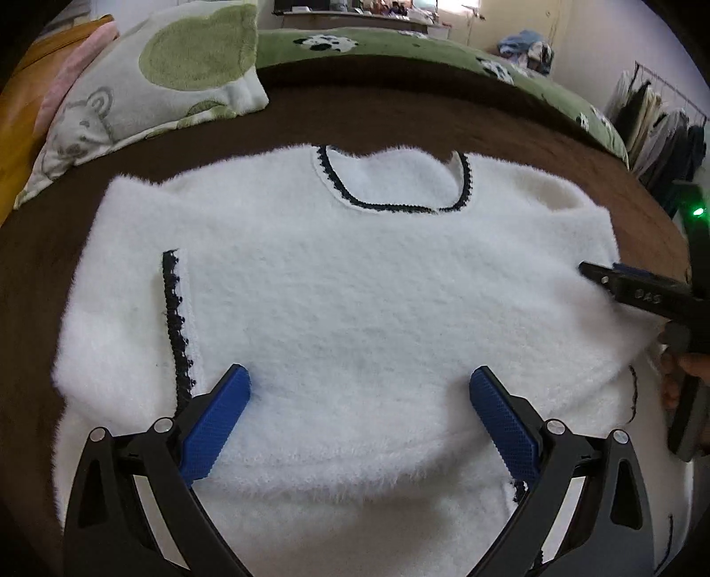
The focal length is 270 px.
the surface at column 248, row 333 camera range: 0.116 metres
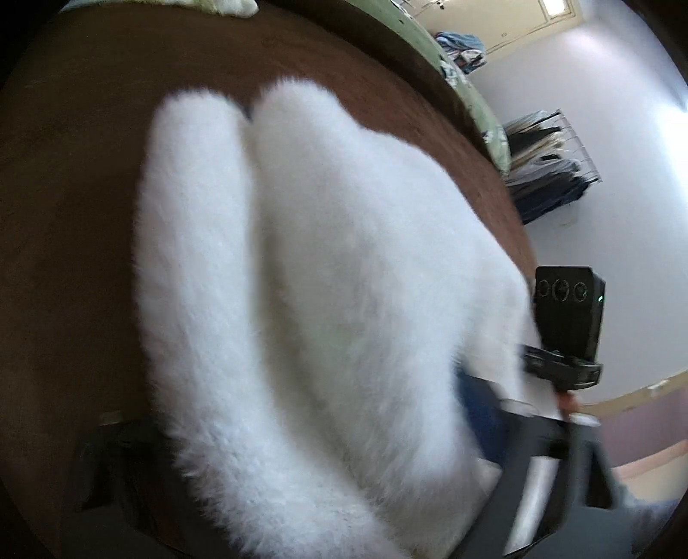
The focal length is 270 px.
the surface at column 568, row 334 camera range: 0.185 metres
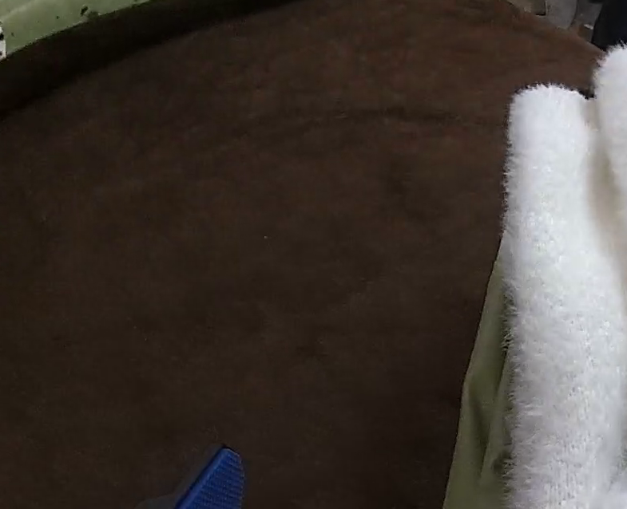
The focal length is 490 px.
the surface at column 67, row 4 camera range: 0.497 metres
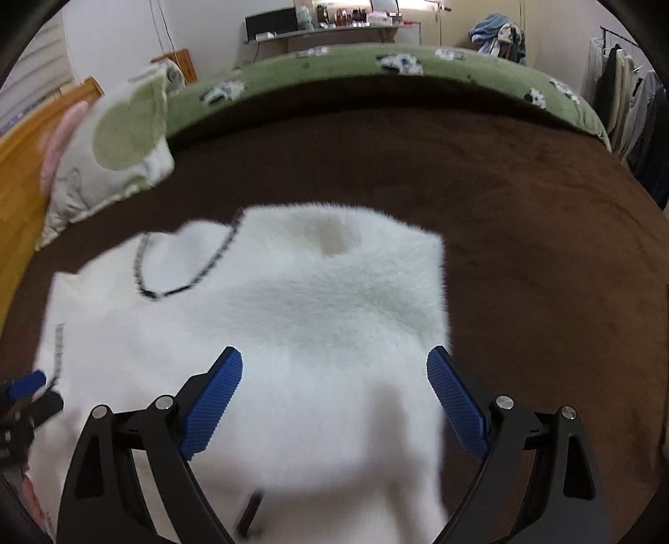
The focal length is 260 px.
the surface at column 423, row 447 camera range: 0.120 metres
